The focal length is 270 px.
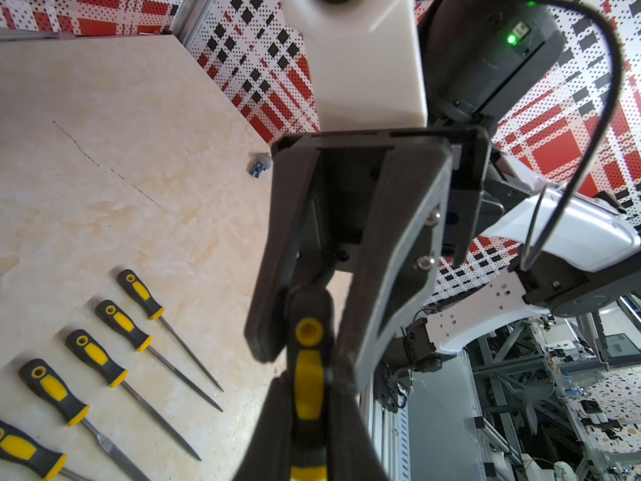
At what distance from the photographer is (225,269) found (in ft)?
1.338

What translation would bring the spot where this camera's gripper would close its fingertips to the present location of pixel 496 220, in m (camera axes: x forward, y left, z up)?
(0.127, -0.145, 0.065)

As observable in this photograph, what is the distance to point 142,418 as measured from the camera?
0.849ft

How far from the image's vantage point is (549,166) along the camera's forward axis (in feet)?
2.038

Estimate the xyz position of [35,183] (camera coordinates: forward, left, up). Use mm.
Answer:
(270, 302, 56)

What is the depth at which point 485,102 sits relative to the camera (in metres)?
0.163

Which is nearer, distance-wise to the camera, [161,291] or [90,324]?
[90,324]

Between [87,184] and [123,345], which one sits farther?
[87,184]

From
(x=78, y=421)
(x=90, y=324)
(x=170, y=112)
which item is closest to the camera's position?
(x=78, y=421)

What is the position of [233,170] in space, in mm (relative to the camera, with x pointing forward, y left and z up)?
(518, 170, 127)

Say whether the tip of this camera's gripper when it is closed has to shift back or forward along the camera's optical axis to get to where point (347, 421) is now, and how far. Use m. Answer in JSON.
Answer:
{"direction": "back", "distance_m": 0.024}

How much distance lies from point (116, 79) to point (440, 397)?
97.3 cm

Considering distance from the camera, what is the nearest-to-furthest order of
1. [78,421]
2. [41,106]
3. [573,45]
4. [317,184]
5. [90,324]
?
[317,184]
[78,421]
[90,324]
[41,106]
[573,45]

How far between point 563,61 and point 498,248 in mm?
420

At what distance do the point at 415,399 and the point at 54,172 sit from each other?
0.774 m

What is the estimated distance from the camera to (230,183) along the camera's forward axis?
1.629ft

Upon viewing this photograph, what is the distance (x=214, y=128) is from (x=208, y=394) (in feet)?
1.449

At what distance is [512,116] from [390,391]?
1.935 feet

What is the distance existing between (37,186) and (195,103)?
1.048ft

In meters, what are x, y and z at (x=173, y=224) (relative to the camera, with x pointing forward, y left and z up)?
(0.371, 0.208, 0.021)

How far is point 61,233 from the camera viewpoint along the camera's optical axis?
26.9 cm

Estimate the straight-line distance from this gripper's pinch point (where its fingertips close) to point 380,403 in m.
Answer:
0.528

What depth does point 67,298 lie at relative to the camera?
0.252m

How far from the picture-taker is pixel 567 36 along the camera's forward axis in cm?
49.6

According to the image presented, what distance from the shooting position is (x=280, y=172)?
0.369 ft

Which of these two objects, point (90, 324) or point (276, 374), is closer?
point (90, 324)

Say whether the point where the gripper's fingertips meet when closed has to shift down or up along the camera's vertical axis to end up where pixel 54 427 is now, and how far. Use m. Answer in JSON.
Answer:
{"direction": "down", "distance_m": 0.095}
